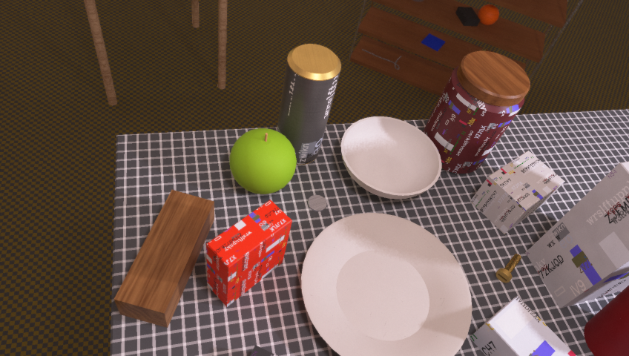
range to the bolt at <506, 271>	19.0 in
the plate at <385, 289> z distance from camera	18.1 in
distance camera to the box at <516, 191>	19.9 in
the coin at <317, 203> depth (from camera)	20.1 in
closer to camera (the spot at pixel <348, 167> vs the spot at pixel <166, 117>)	the spot at pixel <348, 167>
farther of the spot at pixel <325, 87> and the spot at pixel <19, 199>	the spot at pixel <19, 199>
